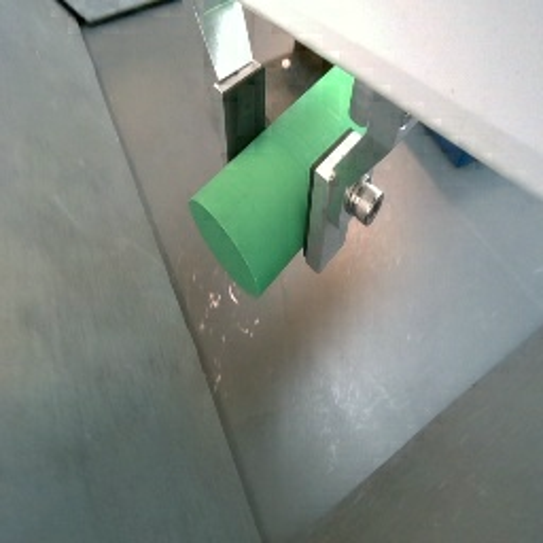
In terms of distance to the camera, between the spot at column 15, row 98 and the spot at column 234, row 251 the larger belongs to the spot at column 15, row 98.
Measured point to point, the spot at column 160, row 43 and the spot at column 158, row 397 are 36.0 cm apart.
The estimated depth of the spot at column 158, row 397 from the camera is 19.1 cm.
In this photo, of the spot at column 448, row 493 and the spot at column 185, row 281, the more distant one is the spot at column 185, row 281.
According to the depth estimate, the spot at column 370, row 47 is 7.3 cm from the camera.
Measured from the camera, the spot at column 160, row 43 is 41.7 cm away.
